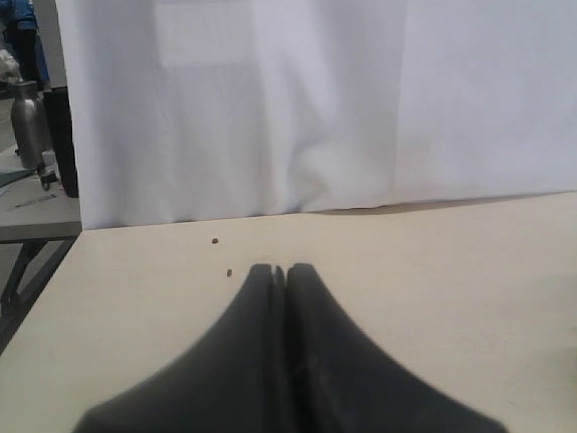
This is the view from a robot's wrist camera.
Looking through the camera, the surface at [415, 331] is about 16.6 inches away.
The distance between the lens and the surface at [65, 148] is 26.9 inches.
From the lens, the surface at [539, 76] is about 24.0 inches away.
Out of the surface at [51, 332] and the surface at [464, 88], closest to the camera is the surface at [51, 332].
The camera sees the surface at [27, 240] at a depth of 26.0 inches.
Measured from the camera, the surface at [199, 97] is 22.0 inches away.
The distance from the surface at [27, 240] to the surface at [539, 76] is 27.0 inches.
